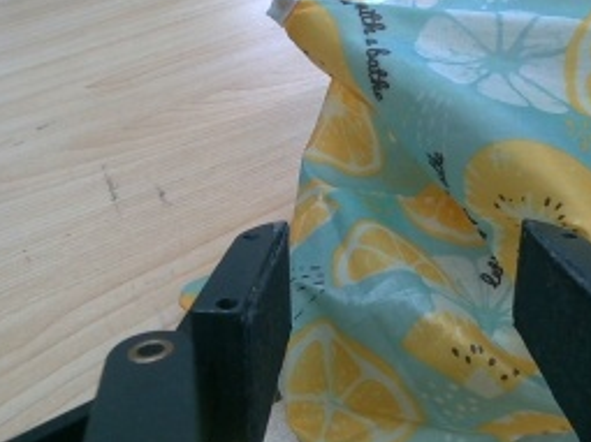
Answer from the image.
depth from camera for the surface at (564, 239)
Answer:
8 centimetres.
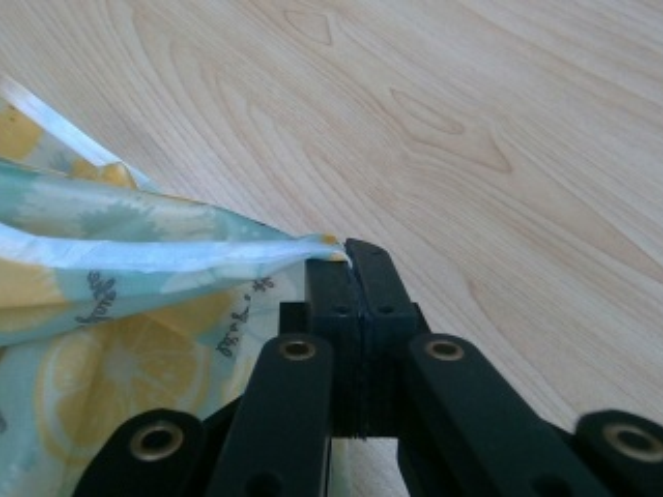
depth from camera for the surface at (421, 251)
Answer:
17 centimetres.
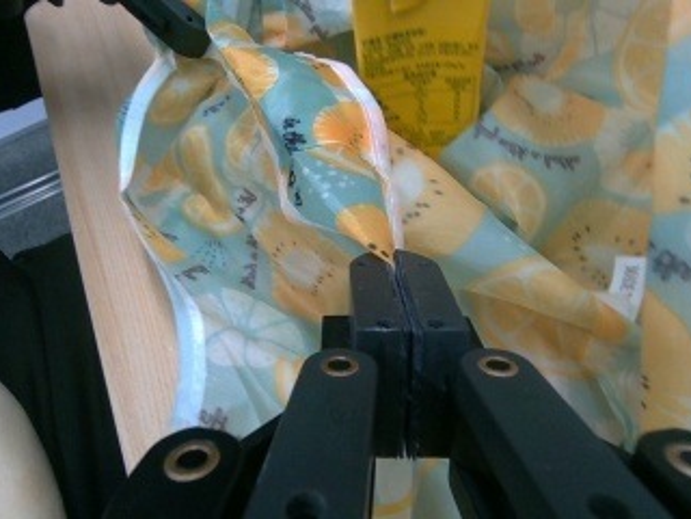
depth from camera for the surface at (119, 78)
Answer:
30 centimetres.
